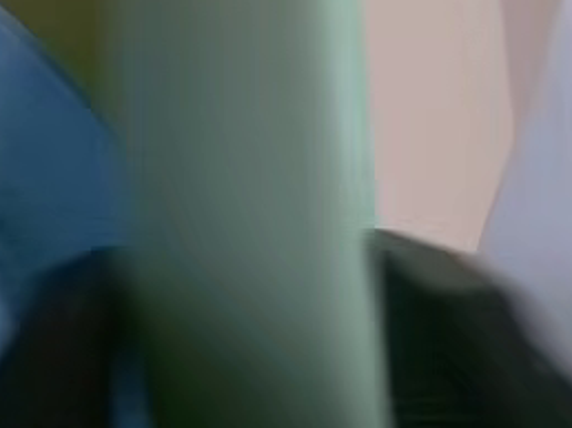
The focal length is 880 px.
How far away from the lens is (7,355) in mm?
71

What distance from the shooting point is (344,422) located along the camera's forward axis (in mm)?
69

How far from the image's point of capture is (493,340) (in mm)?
72

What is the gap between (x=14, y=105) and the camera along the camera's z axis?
0.400 ft

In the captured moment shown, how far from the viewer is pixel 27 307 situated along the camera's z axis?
78 millimetres

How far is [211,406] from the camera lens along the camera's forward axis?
73mm

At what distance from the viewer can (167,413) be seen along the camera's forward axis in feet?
0.255

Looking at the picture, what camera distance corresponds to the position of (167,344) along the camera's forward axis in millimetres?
77
